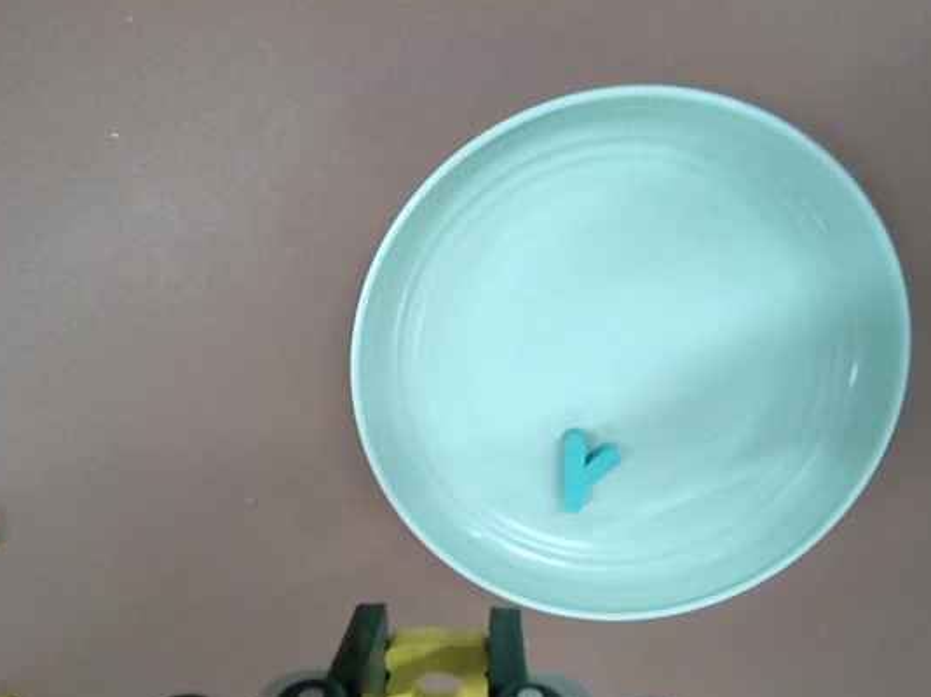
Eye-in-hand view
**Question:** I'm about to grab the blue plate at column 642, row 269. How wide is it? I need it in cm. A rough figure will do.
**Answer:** Something like 20 cm.

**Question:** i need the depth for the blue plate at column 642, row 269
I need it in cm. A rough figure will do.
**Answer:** It's 25 cm away.

